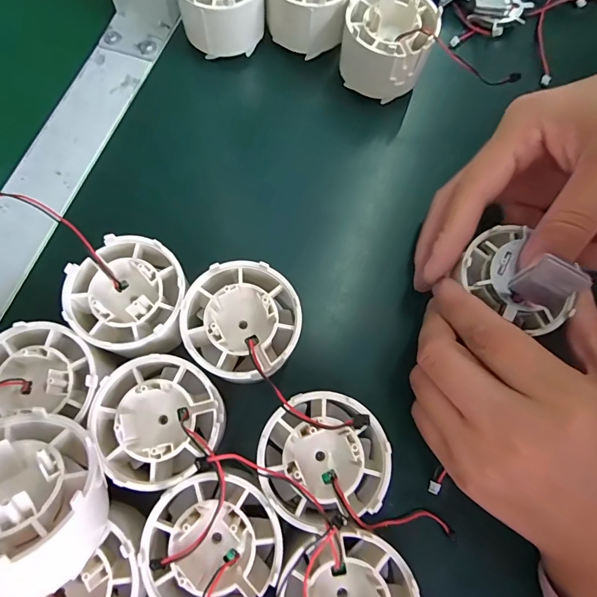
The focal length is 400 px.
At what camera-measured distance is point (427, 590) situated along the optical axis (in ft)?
0.567

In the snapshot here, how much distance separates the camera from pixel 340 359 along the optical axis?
0.785 ft

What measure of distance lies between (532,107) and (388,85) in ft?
0.297

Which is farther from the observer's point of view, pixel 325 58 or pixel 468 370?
pixel 325 58

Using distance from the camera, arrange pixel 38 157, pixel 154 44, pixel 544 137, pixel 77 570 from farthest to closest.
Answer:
pixel 154 44 → pixel 38 157 → pixel 544 137 → pixel 77 570

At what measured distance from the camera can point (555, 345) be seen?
177 millimetres

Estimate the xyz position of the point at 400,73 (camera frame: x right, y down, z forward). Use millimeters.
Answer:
(57, -127, 234)

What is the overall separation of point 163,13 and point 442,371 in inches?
10.82

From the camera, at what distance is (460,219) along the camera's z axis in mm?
183

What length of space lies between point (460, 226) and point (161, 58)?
0.693ft

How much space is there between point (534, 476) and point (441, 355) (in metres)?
0.052

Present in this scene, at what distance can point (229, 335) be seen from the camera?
179 mm

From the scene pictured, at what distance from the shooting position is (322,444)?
169 millimetres

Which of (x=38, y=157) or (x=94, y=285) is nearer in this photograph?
(x=94, y=285)

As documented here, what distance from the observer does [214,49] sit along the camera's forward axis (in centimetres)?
24.9

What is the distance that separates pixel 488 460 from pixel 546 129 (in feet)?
0.444

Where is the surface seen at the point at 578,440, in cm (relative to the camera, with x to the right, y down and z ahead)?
(9.3, 4.8, 13.4)

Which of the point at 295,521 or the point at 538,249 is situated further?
the point at 538,249

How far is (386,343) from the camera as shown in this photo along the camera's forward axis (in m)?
0.232

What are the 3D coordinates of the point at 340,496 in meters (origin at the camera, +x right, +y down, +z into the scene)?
(0.016, 0.078, 0.152)

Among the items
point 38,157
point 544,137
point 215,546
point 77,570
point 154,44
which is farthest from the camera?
point 154,44

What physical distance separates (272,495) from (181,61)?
10.22 inches

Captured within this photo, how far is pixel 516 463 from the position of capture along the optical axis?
14.3cm
